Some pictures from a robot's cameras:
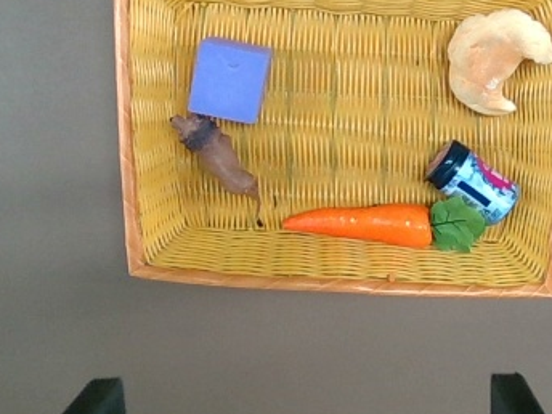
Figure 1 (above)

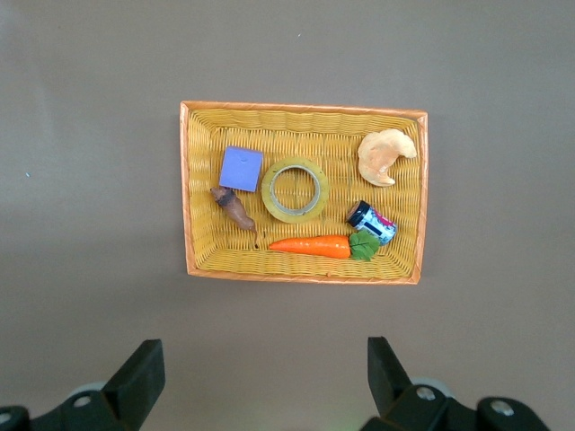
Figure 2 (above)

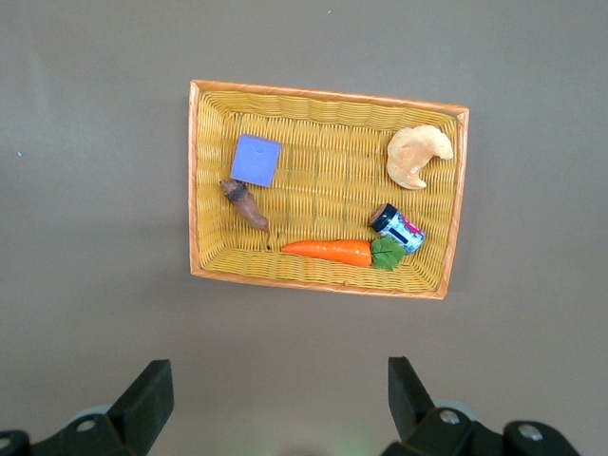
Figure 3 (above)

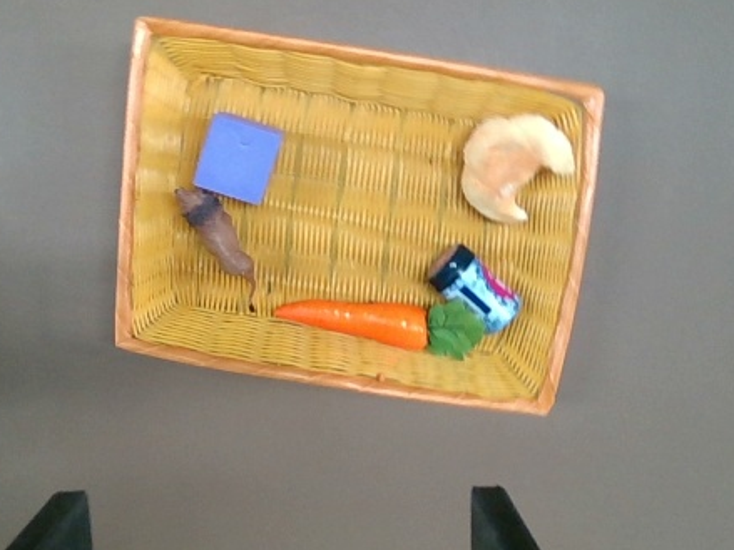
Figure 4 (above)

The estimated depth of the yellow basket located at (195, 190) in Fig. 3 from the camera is 52.8 cm.
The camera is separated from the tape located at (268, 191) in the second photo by 57.3 cm.
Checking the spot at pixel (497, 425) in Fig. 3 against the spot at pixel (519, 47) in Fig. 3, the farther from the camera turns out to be the spot at pixel (497, 425) in Fig. 3.
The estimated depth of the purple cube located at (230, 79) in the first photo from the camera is 53.3 cm.
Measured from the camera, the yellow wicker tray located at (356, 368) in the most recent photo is 58.1 cm away.
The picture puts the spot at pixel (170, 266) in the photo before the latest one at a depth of 62.0 cm.
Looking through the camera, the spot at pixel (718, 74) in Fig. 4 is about 60.3 cm away.
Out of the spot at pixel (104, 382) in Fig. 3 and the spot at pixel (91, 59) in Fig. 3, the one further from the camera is the spot at pixel (104, 382) in Fig. 3.
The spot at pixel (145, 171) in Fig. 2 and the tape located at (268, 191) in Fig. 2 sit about 23.1 cm from each other.
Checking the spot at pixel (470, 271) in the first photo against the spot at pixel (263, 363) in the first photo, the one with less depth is the spot at pixel (470, 271) in the first photo.
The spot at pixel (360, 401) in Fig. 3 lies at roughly 65.8 cm from the camera.
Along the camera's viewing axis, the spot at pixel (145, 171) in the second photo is 62.0 cm out.
